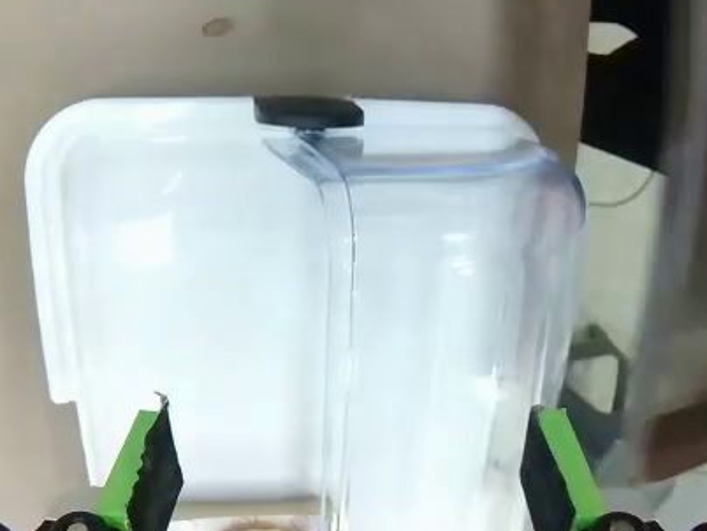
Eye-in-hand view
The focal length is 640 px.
[request] In terms of distance from the camera, does the spot at (326, 118) exceed the spot at (71, 459)? Write 1 for yes and 0 for no.
[reply] 0
[request] What's the camera depth reading for the spot at (405, 377)?
[reply] 429mm
[request] Report the depth value at the spot at (37, 67).
[reply] 319mm
[request] nearer the camera? the spot at (25, 345) or the spot at (81, 139)
[reply] the spot at (81, 139)
[request] From this vantage point, how far off is the spot at (139, 36)?
[reply] 328mm
